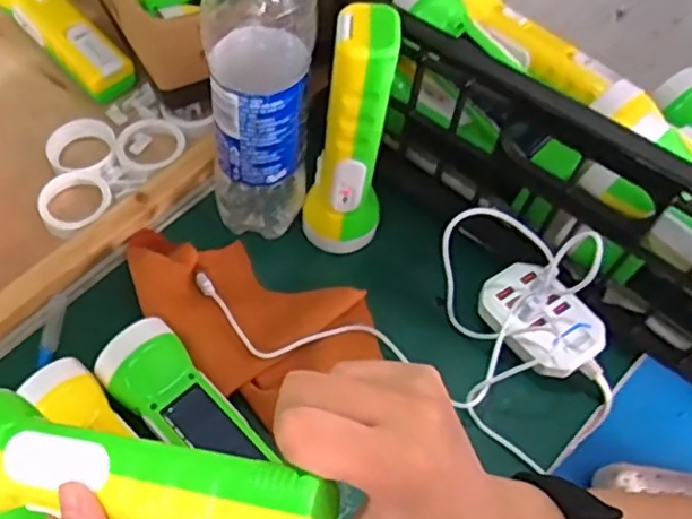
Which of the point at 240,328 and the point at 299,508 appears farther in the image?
the point at 240,328

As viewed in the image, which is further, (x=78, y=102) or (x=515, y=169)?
(x=78, y=102)

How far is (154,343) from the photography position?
0.390 metres

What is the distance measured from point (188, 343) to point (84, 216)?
0.149 metres

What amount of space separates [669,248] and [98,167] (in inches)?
15.14

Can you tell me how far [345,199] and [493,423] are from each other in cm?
16.8

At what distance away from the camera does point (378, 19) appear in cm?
37.4

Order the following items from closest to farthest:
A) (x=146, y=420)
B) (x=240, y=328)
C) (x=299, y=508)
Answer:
(x=299, y=508), (x=146, y=420), (x=240, y=328)

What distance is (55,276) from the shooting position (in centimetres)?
44.0

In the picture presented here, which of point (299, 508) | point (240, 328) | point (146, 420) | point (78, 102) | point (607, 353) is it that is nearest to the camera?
point (299, 508)

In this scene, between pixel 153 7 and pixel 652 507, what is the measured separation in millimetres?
456

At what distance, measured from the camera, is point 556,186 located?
44.4 centimetres

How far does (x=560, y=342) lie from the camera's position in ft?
1.447

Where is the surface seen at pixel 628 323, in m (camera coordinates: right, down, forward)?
(0.175, 0.044, 0.474)

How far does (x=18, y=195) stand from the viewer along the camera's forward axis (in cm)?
49.4

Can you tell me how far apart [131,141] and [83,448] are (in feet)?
1.106

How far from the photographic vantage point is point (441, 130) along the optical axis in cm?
47.9

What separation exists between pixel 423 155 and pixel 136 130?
0.721 ft

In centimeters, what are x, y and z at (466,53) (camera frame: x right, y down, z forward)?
(6.4, -11.5, 41.7)

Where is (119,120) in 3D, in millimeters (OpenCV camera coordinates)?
(-187, -113, 542)

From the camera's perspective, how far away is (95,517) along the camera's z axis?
224mm

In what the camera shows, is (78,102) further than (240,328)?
Yes

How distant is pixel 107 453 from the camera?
23.5 cm
